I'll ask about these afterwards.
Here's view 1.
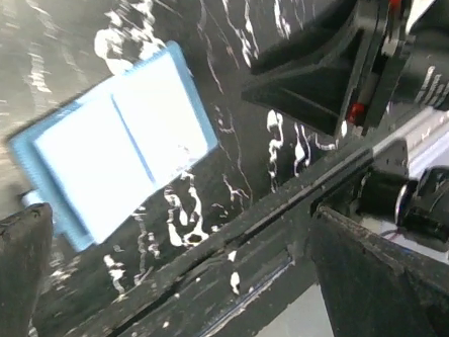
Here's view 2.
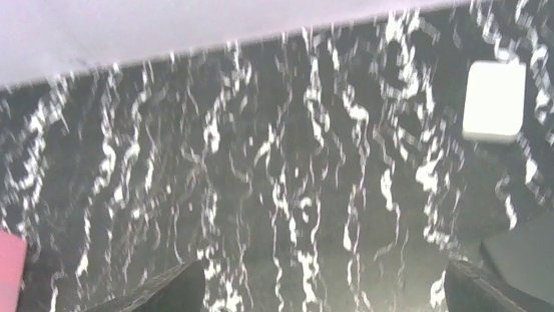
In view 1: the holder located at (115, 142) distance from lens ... 0.347 m
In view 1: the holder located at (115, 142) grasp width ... 0.100 m
